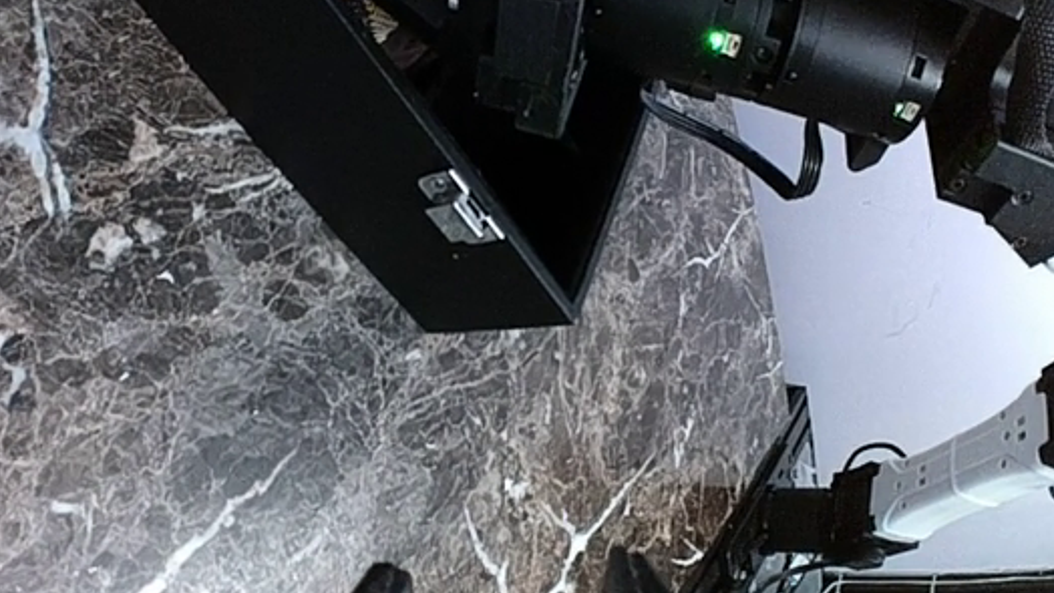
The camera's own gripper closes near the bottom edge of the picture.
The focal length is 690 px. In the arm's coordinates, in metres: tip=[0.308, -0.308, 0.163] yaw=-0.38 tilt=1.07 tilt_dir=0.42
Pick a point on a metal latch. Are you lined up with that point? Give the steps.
Metal latch: at (455, 208)
Going straight down, the gripper lands at: (126, 479)
Gap right in the image: about 0.070 m
Gap up in the image: about 0.087 m
Image right, in the arm's axes = (cos(yaw), sin(yaw)) = (cos(-0.38), sin(-0.38)) = (0.929, -0.371)
Image up, in the arm's axes = (-sin(yaw), cos(yaw)) = (0.371, 0.929)
Move = gap right * image right + gap up * image up = 0.070 * (0.929, -0.371) + 0.087 * (0.371, 0.929) = (0.097, 0.055) m
Goal = tip + move = (0.308, -0.308) + (0.097, 0.055) = (0.405, -0.253) m
Length of the move = sqrt(0.097^2 + 0.055^2) = 0.112 m
Lined up (within 0.02 m)? 0.112 >= 0.02, so no
